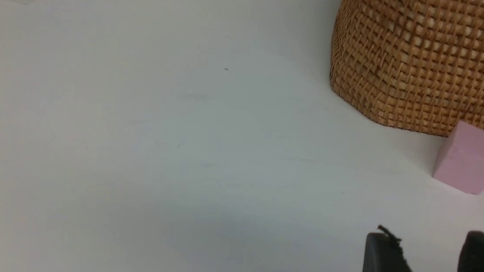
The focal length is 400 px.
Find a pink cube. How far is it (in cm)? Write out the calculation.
Location: (471, 153)
Opposite edges: (456, 188), (483, 130)
Span in the image = √((483 − 456)² + (188 − 130)²) = 64 px
True span ≈ 4.6 cm
Depth = focal length × true span ÷ span in the image = 400 × 4.6 ÷ 64 = 28.7 cm
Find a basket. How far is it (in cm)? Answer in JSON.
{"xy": [441, 62], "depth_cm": 29.0}
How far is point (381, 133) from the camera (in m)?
0.327
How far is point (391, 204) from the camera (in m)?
0.274
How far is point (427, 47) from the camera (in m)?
0.283
